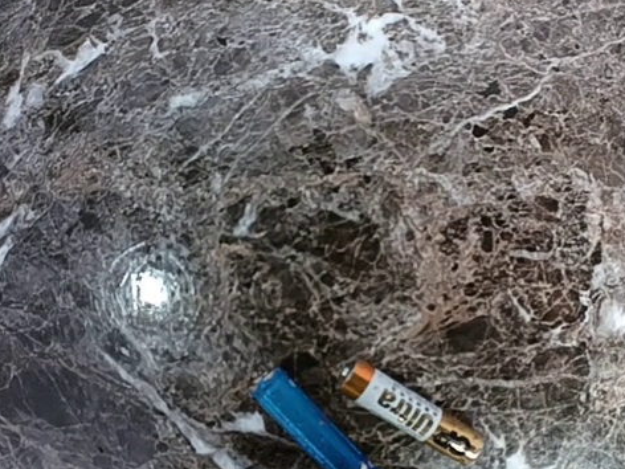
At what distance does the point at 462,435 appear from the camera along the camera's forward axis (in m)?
0.105

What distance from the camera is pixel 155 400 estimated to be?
4.59 inches

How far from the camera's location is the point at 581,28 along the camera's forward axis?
12.5cm

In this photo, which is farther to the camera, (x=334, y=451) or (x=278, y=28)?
(x=278, y=28)

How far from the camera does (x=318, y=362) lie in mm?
117

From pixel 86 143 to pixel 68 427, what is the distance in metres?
0.088

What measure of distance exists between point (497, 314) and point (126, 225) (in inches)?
4.20

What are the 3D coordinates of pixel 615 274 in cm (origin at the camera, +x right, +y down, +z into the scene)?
(9.3, 1.1, 11.7)

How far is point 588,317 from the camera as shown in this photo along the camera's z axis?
11.7cm

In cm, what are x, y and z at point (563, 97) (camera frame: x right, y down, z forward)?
(7.8, -4.3, 12.3)

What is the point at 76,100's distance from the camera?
12.6 cm

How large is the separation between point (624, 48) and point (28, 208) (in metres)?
0.206

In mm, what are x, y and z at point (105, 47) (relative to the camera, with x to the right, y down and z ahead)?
(-66, -61, 127)

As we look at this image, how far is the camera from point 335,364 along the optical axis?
0.117m

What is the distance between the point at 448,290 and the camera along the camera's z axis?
0.118 meters

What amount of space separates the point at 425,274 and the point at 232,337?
0.178 ft

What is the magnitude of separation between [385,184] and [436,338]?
1.71 inches

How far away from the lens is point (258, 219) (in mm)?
121

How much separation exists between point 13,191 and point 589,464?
20.3 centimetres
